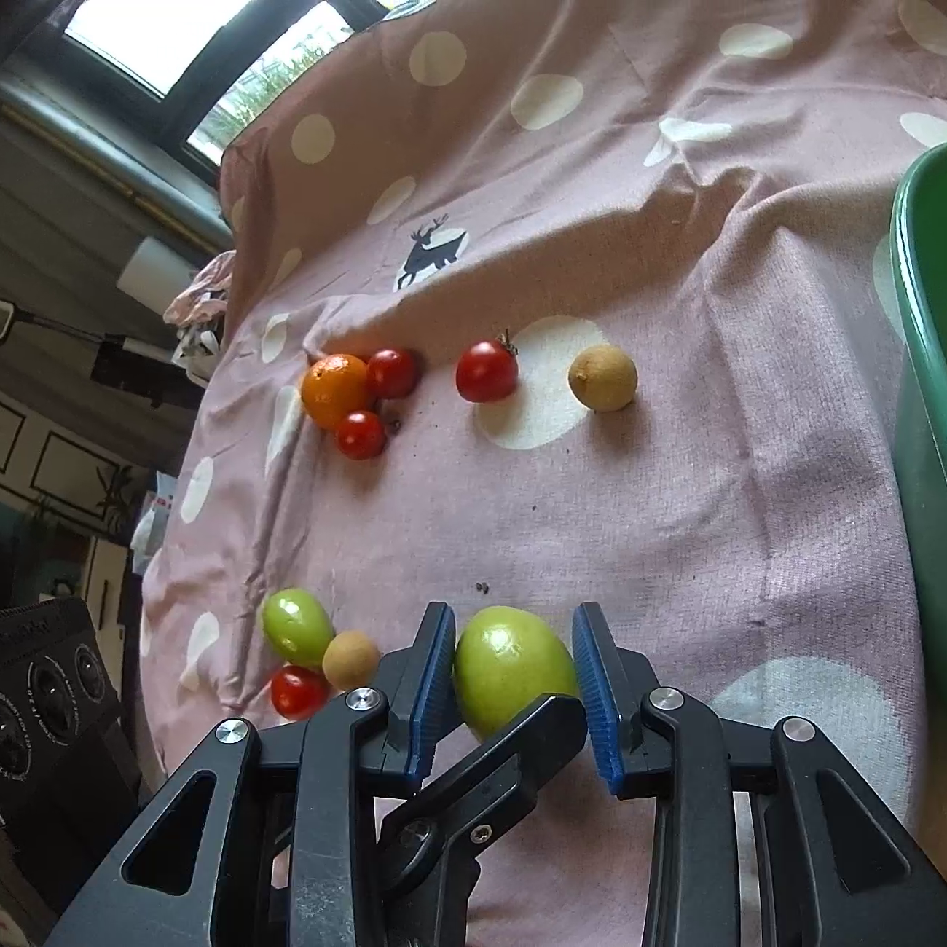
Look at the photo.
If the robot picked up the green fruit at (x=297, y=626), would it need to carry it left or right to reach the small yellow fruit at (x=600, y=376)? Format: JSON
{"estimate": "right"}
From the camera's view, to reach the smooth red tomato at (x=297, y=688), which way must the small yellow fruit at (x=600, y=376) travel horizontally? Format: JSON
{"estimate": "left"}
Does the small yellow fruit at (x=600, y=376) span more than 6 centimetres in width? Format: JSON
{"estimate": false}
